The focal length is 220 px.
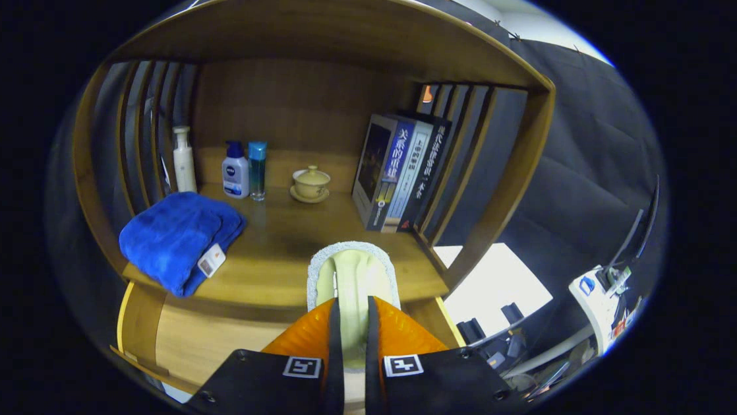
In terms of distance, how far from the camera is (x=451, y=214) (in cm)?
36.4

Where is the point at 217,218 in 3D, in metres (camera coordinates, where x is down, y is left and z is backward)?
(0.016, 0.217, -0.256)

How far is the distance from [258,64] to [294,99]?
0.476ft

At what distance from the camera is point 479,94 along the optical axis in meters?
0.292

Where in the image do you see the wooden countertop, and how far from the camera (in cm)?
(285, 239), 36.1 cm

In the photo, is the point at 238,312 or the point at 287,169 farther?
the point at 287,169

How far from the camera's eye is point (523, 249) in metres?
0.922

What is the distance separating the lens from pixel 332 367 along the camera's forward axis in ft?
0.193

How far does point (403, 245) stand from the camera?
42.5 cm

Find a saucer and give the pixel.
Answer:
[310, 198]

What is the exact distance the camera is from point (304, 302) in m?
0.252

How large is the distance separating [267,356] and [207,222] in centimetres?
26.4

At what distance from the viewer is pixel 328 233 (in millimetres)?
407

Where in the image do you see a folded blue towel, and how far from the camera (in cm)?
(181, 236), 20.3 cm

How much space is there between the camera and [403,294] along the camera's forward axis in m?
0.305

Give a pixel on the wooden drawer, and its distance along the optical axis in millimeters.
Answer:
(206, 348), 202 millimeters

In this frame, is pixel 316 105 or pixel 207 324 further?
pixel 316 105

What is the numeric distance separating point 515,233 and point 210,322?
4.314ft

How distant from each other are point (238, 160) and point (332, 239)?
0.278 metres

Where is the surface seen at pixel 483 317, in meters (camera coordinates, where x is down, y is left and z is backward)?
(0.311, -0.295, -0.417)

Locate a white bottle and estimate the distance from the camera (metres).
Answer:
(184, 159), 0.323 metres

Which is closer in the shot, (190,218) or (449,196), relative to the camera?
(190,218)

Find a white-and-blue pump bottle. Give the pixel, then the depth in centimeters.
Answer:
[235, 169], 39.4 centimeters
